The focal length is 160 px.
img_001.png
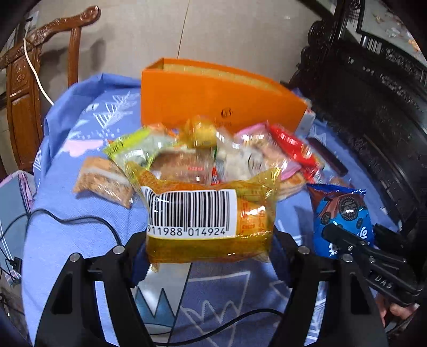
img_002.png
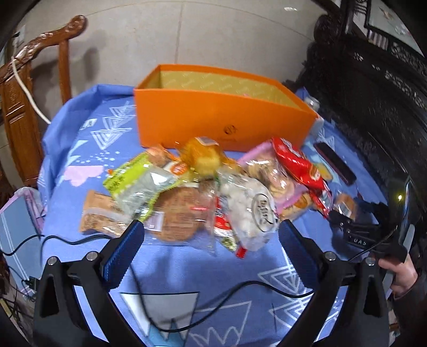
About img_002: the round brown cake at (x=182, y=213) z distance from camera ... 7.0 inches
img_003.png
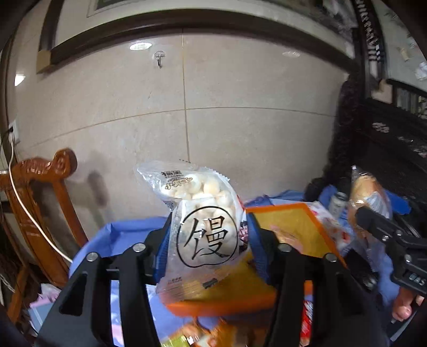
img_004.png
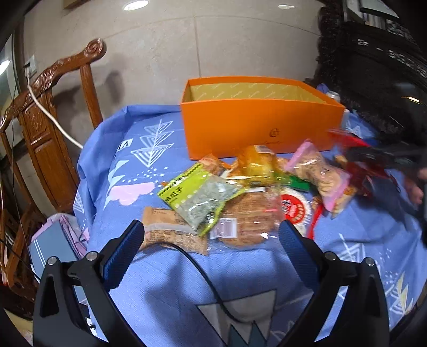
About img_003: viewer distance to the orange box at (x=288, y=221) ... 15.9 inches
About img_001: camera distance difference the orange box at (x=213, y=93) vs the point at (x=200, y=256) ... 7.2 inches
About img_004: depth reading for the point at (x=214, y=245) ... 7.6 inches
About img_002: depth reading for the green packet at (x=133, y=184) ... 7.1 inches
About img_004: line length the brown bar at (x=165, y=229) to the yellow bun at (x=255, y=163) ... 5.6 inches
